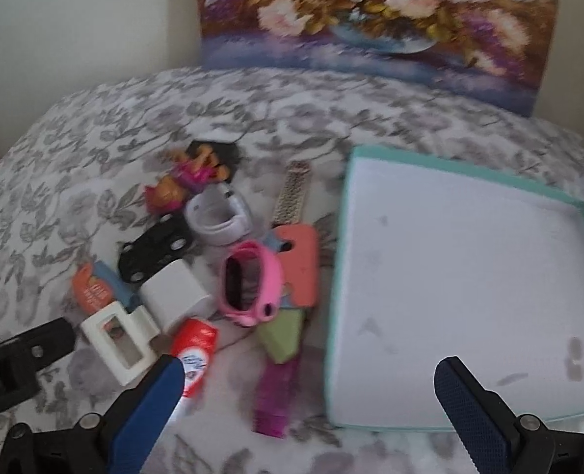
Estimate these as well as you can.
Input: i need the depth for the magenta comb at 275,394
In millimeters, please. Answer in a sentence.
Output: In this image, the depth of the magenta comb at 275,394 is roughly 167 millimeters.
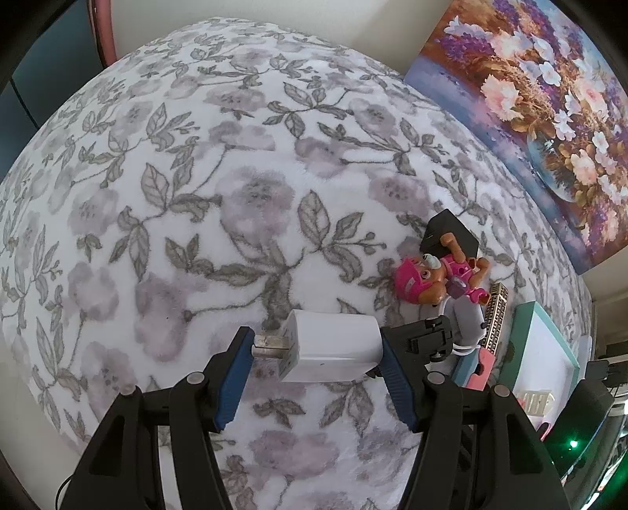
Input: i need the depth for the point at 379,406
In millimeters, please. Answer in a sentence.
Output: In this image, the depth of the point at 379,406 is roughly 162 millimeters.
